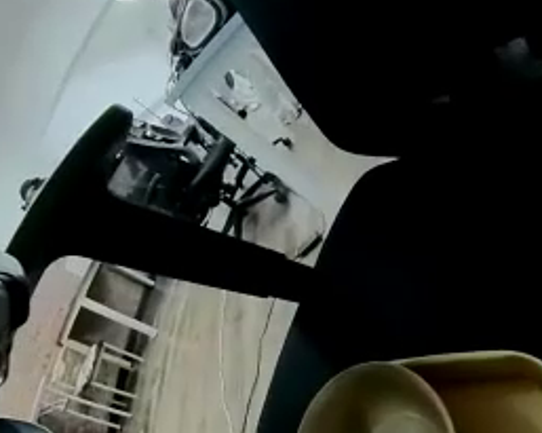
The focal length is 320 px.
Estimate how far from the lens pixel 243,180 is. I need it in centimetres. Format: JSON
=> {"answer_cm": 238}
Report the depth value at pixel 121,184. I need it in centimetres. Format: JSON
=> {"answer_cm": 218}
camera to pixel 123,355 distance pls
I need it in centimetres. Format: JSON
=> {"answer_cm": 300}
For pixel 235,431 and pixel 195,180, whose distance to the camera is larger? Format: JSON
=> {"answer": "pixel 195,180"}
Which is closer: pixel 169,341, pixel 214,370? Format: JSON
=> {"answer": "pixel 214,370"}
How far apart are pixel 195,180 and pixel 121,184 in real space, point to point in centimetres? Format: JSON
=> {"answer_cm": 54}
